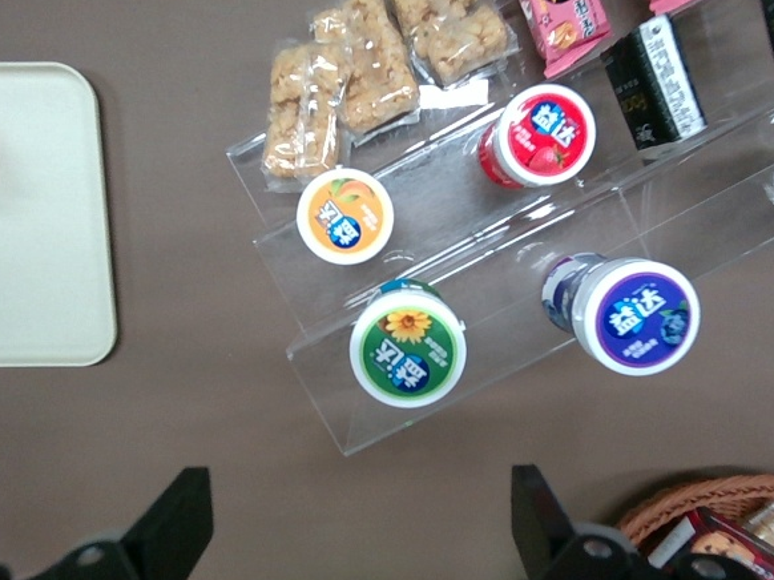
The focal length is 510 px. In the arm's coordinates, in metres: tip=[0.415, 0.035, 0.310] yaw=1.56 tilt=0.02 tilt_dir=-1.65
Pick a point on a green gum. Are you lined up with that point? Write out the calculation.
Green gum: pixel (407, 346)
Going straight down, the gripper lands at: (382, 386)
Gap right in the image ≈ 0.013 m
Gap up in the image ≈ 0.018 m
Image right, in the arm's axes = (cos(yaw), sin(yaw)) = (cos(1.56), sin(1.56)) = (0.011, 1.000)
Image up, in the arm's axes = (-sin(yaw), cos(yaw)) = (-1.000, 0.011)
Move = gap right × image right + gap up × image up = 0.013 × (0.011, 1.000) + 0.018 × (-1.000, 0.011) = (-0.018, 0.013) m
New position = tip + move = (0.415, 0.035) + (-0.018, 0.013) = (0.397, 0.048) m
Length of the move = √((-0.018)² + 0.013²) = 0.022 m
Lined up (within 0.02 m)? 0.022 ≥ 0.02, so no
